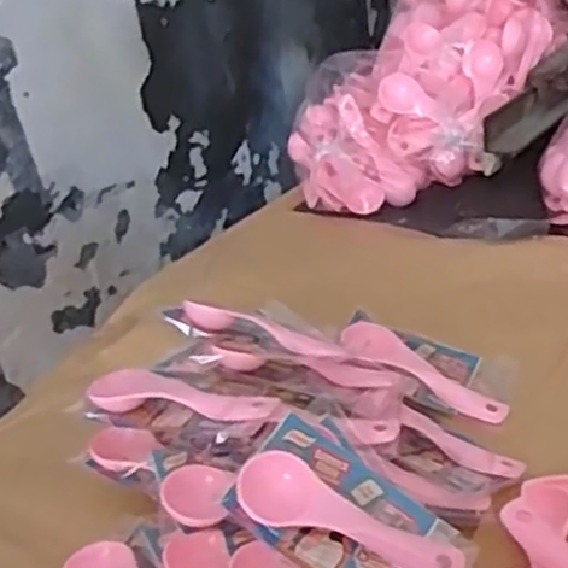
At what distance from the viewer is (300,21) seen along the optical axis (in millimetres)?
1503

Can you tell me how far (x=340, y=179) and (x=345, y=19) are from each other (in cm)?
90.0

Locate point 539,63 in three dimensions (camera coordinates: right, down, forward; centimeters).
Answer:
(23.8, -20.4, 77.5)

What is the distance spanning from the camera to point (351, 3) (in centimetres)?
159.6

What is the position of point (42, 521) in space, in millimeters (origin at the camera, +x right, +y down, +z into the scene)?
(-133, 132, 477)

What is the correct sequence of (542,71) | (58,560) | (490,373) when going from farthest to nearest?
1. (542,71)
2. (490,373)
3. (58,560)

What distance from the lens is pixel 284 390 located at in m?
0.479

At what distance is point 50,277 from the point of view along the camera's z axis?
1198mm

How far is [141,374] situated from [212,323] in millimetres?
56

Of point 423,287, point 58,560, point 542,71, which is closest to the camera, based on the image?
point 58,560

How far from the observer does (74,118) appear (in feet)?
3.877

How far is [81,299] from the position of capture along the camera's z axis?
124.6cm

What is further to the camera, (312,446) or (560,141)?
(560,141)

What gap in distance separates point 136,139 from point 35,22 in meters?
0.222

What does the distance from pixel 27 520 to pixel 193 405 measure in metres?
0.115

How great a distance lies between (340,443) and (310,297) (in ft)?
0.620

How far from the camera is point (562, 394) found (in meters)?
0.508

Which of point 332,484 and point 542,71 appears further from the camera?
point 542,71

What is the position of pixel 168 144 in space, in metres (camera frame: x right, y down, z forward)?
(-0.172, -0.210, 1.317)

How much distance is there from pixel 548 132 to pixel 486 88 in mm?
75

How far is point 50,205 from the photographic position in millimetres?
1174

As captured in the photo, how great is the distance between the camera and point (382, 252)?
2.257 ft
